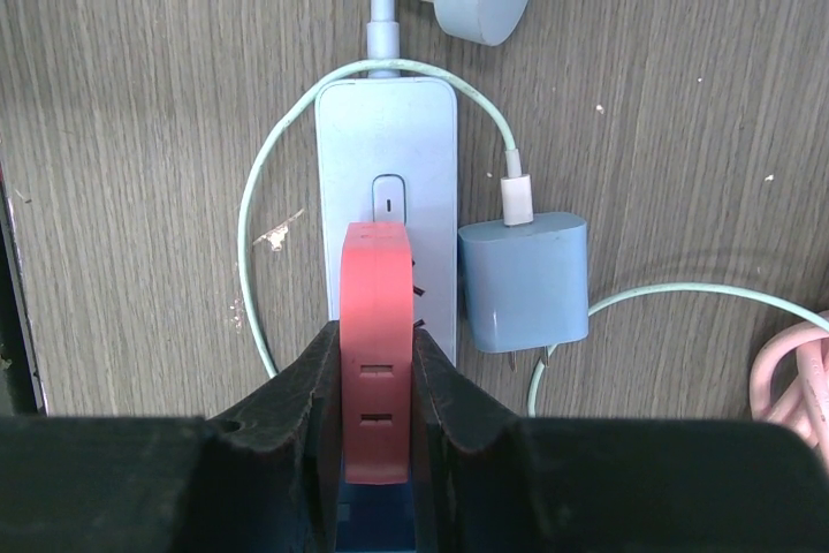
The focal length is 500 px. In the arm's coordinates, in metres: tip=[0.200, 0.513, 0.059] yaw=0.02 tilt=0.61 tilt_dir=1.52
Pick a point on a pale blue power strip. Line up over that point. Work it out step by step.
Pale blue power strip: pixel (386, 127)
Spot straight below the gripper: (376, 334)
Error right in the picture ≈ 0.003 m
Error up in the picture ≈ 0.060 m
Picture right, in the arm's axes = (cos(yaw), sin(yaw)) = (cos(0.02), sin(0.02)) = (1.000, 0.020)
Picture up, in the arm's axes = (-sin(yaw), cos(yaw)) = (-0.020, 1.000)
Move = error right × picture right + error up × picture up = 0.003 × (1.000, 0.020) + 0.060 × (-0.020, 1.000) = (0.002, 0.060) m
Goal = tip + move = (0.200, 0.513) + (0.002, 0.060) = (0.202, 0.573) m
Distance to move = √(0.002² + 0.060²) = 0.060 m
Lined up already (within 0.02 m)? 0.060 ≥ 0.02, so no
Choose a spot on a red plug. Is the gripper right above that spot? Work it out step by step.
Red plug: pixel (375, 300)
Spot straight below the gripper: (376, 334)
Error right in the picture ≈ -0.002 m
Error up in the picture ≈ 0.020 m
Picture right, in the arm's axes = (cos(yaw), sin(yaw)) = (cos(0.02), sin(0.02)) = (1.000, 0.020)
Picture up, in the arm's axes = (-sin(yaw), cos(yaw)) = (-0.020, 1.000)
Move = error right × picture right + error up × picture up = -0.002 × (1.000, 0.020) + 0.020 × (-0.020, 1.000) = (-0.002, 0.020) m
Goal = tip + move = (0.200, 0.513) + (-0.002, 0.020) = (0.198, 0.533) m
Distance to move = √((-0.002)² + 0.020²) = 0.02010 m
Lined up (within 0.02 m)? 0.02010 ≥ 0.02, so no
